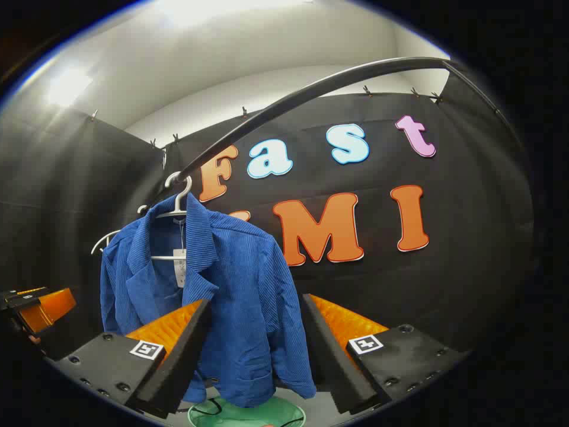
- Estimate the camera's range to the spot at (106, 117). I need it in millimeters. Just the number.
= 1267
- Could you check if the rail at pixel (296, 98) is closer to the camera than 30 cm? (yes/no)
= Yes
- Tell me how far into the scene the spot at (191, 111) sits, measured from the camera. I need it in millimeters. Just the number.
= 1424
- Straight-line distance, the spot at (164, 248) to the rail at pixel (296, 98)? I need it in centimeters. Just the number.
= 40.1
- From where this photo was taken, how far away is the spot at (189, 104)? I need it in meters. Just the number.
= 1.463
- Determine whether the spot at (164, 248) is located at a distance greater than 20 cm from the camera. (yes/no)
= Yes
